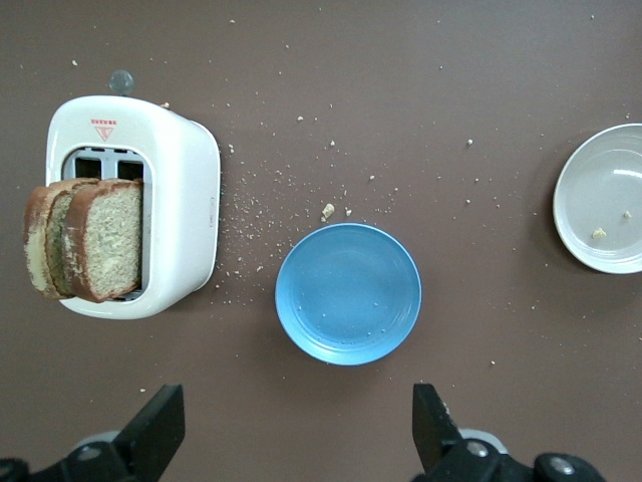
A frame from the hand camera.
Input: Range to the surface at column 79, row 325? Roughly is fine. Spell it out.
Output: twenty-two inches
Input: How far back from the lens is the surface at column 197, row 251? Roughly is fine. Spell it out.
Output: eighteen inches
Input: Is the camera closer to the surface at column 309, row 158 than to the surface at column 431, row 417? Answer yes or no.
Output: no
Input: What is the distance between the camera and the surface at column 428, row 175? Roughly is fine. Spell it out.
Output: twenty-one inches
